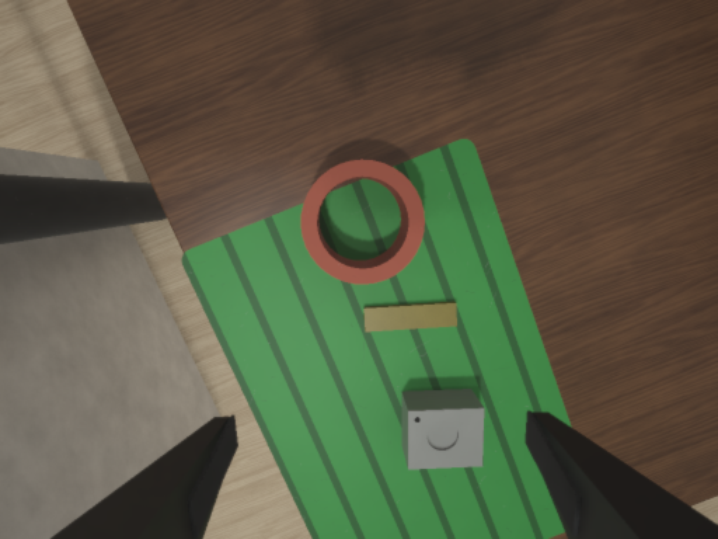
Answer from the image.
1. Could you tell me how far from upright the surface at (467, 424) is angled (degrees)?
90 deg
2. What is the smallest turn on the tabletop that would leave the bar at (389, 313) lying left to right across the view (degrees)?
3 deg
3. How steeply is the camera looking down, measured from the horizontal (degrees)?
80 deg
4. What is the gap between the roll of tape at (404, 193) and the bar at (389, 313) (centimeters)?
3.1 cm
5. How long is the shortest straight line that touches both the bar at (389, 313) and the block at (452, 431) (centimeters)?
6.5 cm
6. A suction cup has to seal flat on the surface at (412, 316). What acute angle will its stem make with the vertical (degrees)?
0 deg
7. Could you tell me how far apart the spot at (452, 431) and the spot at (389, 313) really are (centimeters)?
12.2 cm
